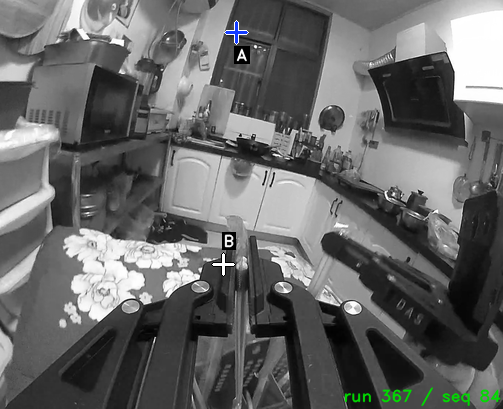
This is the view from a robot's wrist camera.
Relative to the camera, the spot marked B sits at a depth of 9 centimeters.
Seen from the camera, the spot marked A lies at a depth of 193 centimeters.
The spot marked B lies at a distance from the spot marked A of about 266 centimeters.
